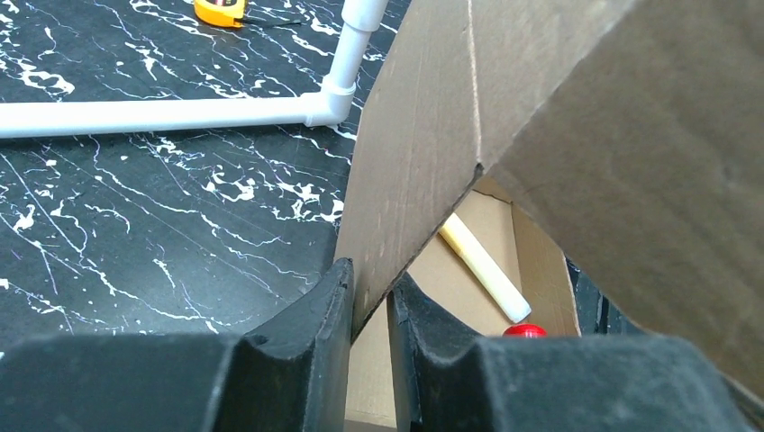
If this photo were rotated a full 360 degrees, would the white pipe at x=49, y=119 end up to the right or left of the pale yellowish stick at x=457, y=234? Format: JSON
Answer: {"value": "left"}
If a printer prints this photo starting from its bottom edge, which of the pale yellowish stick at x=457, y=234 or the white pipe at x=49, y=119 gets printed first? Format: JSON
Answer: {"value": "the pale yellowish stick"}
Horizontally in the camera view, the space between the white pipe at x=49, y=119 and the pale yellowish stick at x=457, y=234 lies on which side of the white pipe at x=49, y=119, left or right? Format: JSON
Answer: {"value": "right"}
